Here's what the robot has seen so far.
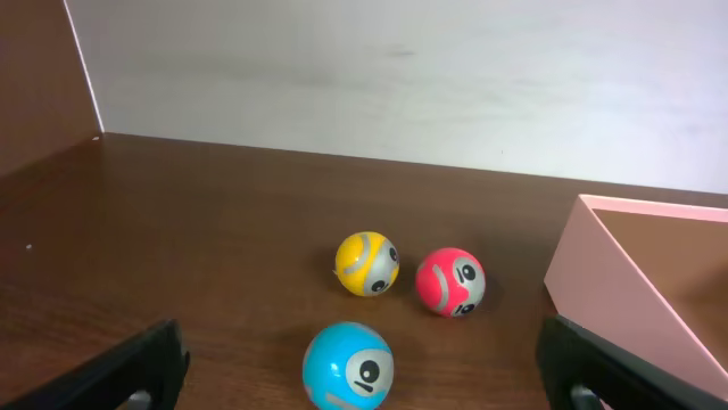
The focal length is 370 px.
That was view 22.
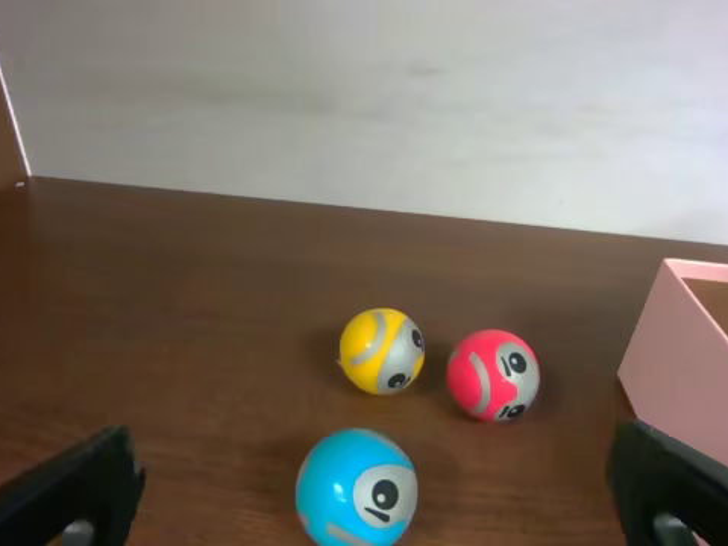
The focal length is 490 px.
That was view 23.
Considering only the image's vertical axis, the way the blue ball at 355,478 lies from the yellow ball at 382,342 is down.
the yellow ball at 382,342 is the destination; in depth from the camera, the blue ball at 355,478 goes farther
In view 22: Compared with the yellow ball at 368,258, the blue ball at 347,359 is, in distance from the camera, closer.
